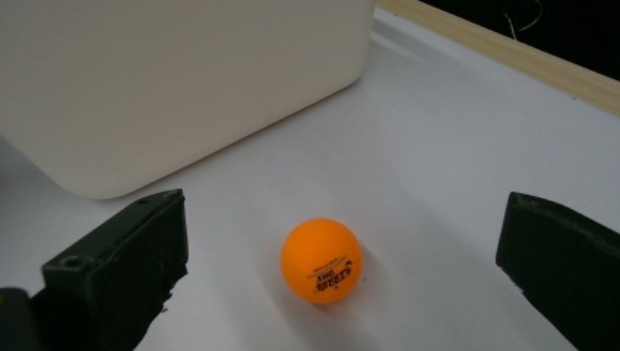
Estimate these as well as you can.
What's the orange ball at (x=319, y=259)'s width? 38 millimetres
What is the depth value of the orange ball at (x=319, y=259)? 138 millimetres
